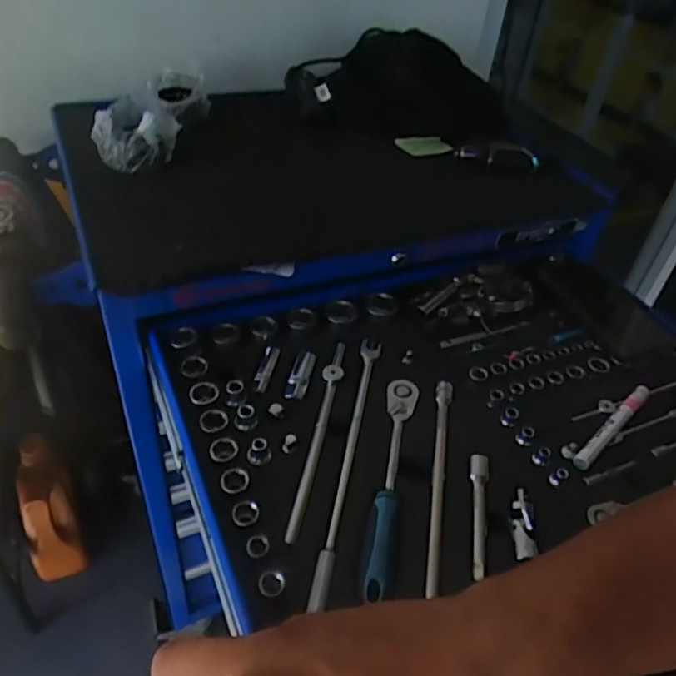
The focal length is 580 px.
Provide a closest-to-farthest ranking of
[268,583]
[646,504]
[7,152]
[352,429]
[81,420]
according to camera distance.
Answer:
[646,504] < [268,583] < [352,429] < [7,152] < [81,420]

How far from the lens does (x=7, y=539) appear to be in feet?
4.059

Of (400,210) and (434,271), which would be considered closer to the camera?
(434,271)

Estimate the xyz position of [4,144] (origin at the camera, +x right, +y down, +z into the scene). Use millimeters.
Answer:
(-468, -272, 812)

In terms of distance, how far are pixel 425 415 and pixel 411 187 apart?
0.549m

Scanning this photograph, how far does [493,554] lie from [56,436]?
1032mm

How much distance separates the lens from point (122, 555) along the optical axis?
1.259 meters

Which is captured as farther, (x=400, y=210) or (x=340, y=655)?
(x=400, y=210)

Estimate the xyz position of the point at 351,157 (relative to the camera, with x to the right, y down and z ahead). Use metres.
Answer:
(0.024, -0.317, 1.016)

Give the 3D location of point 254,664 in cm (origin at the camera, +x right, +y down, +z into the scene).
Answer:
(-3.2, 12.6, 22.2)

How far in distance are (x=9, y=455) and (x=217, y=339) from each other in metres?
0.841

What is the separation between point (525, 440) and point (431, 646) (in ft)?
1.219

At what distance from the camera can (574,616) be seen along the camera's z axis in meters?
0.232

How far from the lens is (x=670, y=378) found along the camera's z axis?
0.644m

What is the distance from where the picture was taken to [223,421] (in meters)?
0.541

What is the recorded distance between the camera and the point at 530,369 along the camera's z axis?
2.069ft

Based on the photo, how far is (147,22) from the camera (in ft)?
2.690

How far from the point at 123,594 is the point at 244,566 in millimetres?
979

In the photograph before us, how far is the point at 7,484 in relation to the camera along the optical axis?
1.221m

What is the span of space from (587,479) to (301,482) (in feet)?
0.870

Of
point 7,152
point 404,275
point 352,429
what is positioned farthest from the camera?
point 7,152

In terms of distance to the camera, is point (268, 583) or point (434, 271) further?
point (434, 271)

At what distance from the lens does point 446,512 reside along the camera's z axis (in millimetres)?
507
